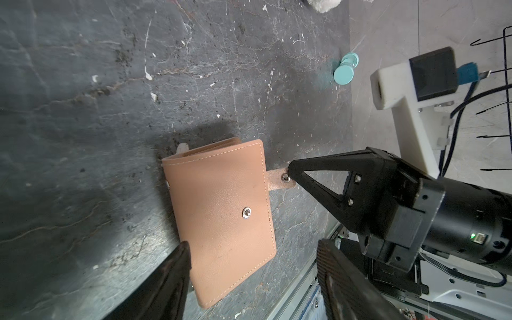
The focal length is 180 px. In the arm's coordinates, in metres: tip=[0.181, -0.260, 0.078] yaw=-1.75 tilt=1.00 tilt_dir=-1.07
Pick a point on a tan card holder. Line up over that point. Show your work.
Tan card holder: at (221, 205)
Where the gripper would land: (201, 235)
Error right in the image ≈ 0.013 m
Error up in the image ≈ 0.018 m
Image right, in the arm's axes = (cos(yaw), sin(yaw)) = (cos(-1.75), sin(-1.75)) = (-0.178, -0.984)
Image up, in the arm's axes = (-sin(yaw), cos(yaw)) = (0.984, -0.178)
Move = error right · image right + error up · image up = 0.013 · (-0.178, -0.984) + 0.018 · (0.984, -0.178) = (0.015, -0.016) m
Target = tip + move = (0.181, -0.260) + (0.015, -0.016) = (0.196, -0.276) m
Length of the move = √(0.015² + (-0.016)²) = 0.022 m
Lined up to begin with (within 0.02 m)? 0.022 ≥ 0.02, so no
